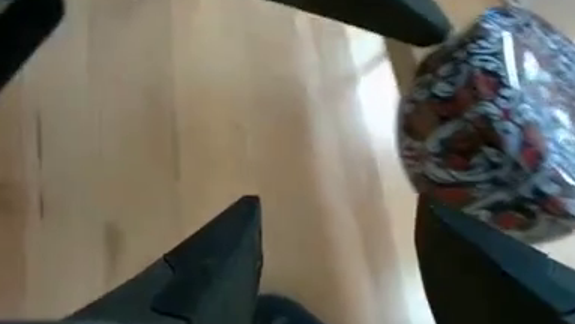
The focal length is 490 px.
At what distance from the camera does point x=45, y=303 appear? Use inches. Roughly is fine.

8 in.

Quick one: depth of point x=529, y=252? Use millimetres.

77 mm.

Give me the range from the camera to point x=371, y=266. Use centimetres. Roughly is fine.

30 cm.

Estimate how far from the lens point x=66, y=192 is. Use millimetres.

233 mm.

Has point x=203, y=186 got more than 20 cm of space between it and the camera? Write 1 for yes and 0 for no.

1

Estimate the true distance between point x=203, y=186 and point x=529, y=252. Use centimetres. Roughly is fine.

21 cm.

